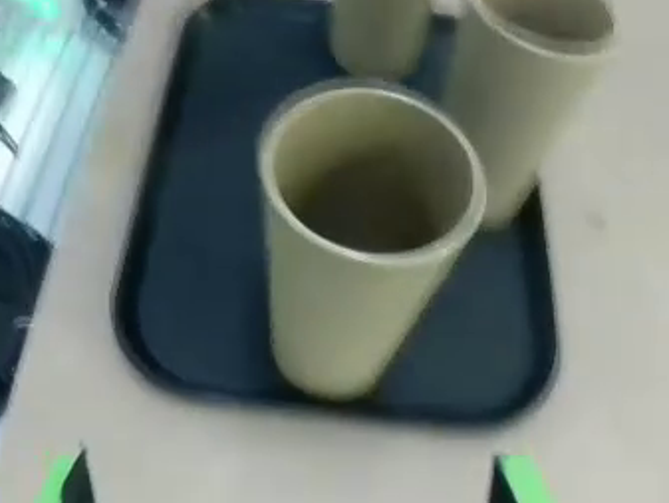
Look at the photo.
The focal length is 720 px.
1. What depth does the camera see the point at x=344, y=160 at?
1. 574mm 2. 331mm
2
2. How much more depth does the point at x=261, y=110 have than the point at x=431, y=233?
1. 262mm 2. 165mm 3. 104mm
2
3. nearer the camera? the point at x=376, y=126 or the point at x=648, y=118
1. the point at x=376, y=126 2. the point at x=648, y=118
1
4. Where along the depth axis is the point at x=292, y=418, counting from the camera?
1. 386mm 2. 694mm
1
